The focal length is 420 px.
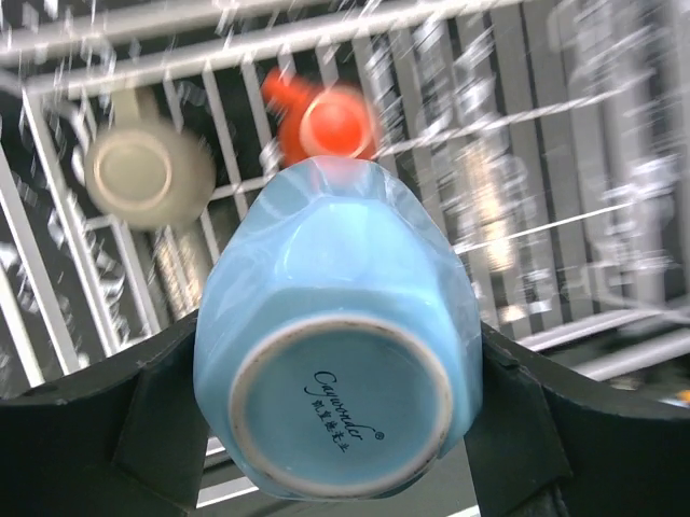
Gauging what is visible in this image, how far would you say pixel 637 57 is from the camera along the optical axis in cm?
35.7

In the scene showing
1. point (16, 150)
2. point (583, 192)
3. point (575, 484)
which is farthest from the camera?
point (583, 192)

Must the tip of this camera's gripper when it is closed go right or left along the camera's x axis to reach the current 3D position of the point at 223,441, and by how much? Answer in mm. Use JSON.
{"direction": "left", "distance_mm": 25}

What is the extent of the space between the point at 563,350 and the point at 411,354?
1.093 feet

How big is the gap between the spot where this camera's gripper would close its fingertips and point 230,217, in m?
0.205

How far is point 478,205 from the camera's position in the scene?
35.4 cm

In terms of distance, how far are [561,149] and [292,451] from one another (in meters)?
0.358

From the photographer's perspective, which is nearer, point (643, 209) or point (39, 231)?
point (39, 231)

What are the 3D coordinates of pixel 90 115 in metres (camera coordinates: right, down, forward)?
(-0.186, -0.106, 0.301)

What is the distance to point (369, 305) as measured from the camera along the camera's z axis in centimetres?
8.0

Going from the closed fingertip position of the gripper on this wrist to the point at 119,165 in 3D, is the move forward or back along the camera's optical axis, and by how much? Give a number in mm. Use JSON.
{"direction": "forward", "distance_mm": 70}

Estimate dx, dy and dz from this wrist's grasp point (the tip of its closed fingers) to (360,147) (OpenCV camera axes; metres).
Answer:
(0.010, -0.084, 0.085)

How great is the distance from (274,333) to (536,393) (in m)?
0.055

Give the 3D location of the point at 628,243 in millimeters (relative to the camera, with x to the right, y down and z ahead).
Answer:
(257, -17, 380)

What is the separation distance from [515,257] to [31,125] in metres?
0.390

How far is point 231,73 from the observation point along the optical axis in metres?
0.311

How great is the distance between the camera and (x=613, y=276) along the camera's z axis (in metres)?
0.382

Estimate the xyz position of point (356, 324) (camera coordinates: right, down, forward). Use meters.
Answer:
(0.002, 0.012, 0.079)

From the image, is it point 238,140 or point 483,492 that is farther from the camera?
point 238,140

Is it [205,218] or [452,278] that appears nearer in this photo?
[452,278]

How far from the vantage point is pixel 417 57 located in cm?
33.0

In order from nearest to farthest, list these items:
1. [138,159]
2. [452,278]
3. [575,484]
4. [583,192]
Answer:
[575,484] → [452,278] → [138,159] → [583,192]

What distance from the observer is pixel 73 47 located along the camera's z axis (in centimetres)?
29.4

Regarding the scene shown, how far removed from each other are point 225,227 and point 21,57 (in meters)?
0.180

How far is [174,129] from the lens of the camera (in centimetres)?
23.6

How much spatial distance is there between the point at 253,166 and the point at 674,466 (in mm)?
309

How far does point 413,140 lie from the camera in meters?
0.338
